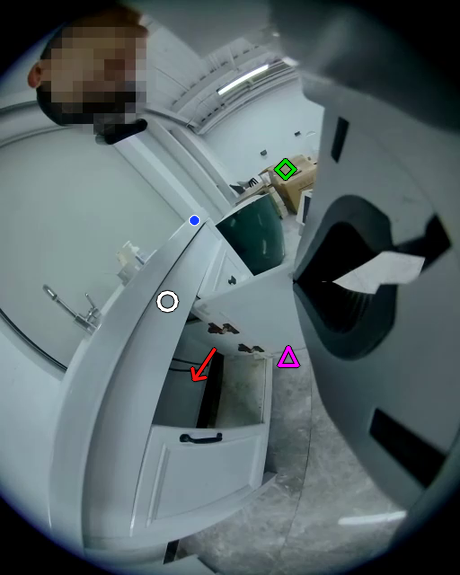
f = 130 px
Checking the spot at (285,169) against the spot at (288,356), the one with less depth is the spot at (288,356).
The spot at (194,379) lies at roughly 66 centimetres from the camera.
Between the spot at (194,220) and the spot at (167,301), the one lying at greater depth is the spot at (194,220).
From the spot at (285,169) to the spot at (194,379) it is 258 centimetres.
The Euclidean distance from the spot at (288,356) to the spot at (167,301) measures 71 centimetres.
